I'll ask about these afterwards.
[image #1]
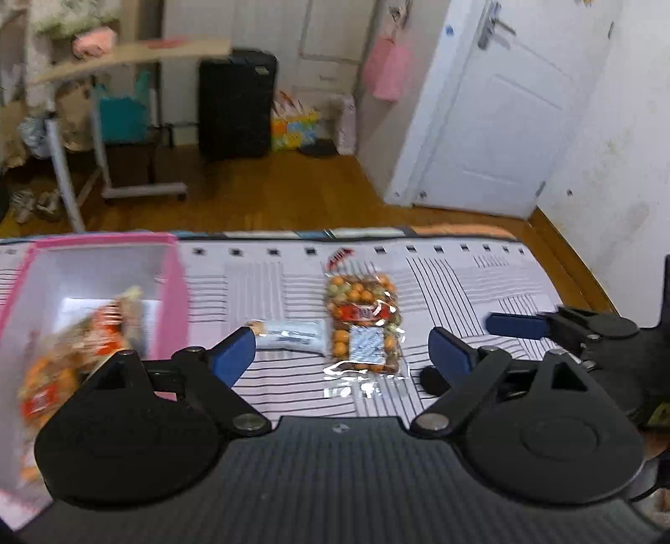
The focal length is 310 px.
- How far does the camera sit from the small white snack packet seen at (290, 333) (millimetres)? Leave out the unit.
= 328
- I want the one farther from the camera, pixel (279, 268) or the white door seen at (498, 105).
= white door seen at (498, 105)
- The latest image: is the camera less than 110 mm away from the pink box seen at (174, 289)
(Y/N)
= N.
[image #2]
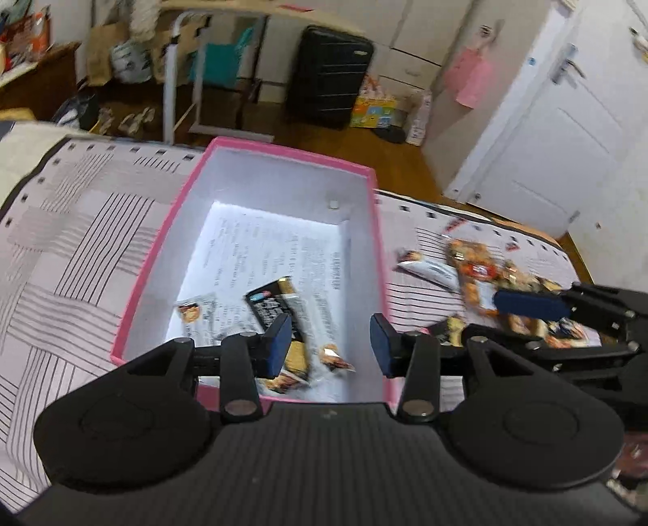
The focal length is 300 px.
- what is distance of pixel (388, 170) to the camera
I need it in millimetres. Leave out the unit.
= 1450
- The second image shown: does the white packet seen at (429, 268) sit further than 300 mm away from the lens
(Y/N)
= Y.
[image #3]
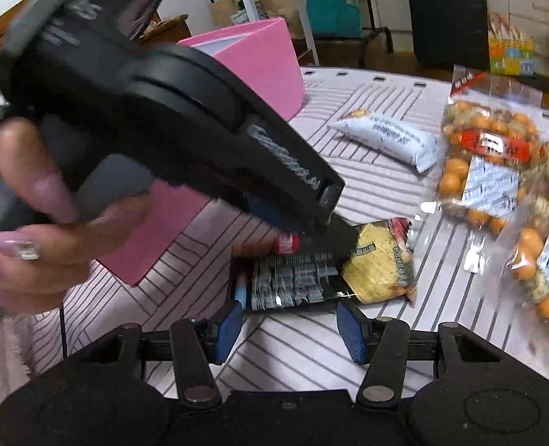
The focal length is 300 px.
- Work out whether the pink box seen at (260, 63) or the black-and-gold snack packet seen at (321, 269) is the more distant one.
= pink box
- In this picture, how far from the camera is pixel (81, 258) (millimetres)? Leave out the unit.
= 101
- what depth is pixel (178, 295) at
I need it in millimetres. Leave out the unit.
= 210
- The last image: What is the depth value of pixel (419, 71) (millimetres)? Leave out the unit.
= 1175
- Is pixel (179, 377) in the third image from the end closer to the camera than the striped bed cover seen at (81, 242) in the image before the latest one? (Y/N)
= Y.
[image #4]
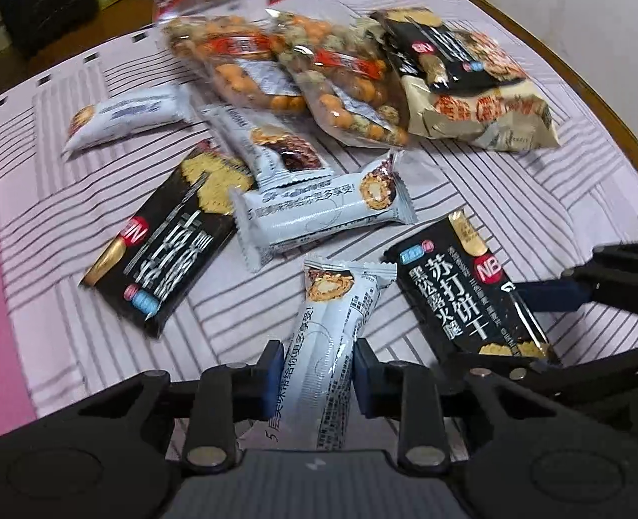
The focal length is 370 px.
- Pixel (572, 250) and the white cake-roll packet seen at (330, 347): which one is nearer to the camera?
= white cake-roll packet seen at (330, 347)
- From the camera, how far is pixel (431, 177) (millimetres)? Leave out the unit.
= 253
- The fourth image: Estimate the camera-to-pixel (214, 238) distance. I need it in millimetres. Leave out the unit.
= 198
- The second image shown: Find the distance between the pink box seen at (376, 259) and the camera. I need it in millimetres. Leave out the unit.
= 294
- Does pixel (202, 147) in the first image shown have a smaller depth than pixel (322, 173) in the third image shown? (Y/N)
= N.
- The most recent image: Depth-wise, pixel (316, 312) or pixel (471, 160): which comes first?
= pixel (316, 312)
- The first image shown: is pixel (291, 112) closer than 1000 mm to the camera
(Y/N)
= N.
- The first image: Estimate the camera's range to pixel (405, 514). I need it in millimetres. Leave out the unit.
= 36
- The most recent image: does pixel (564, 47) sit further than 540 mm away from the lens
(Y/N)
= Y.
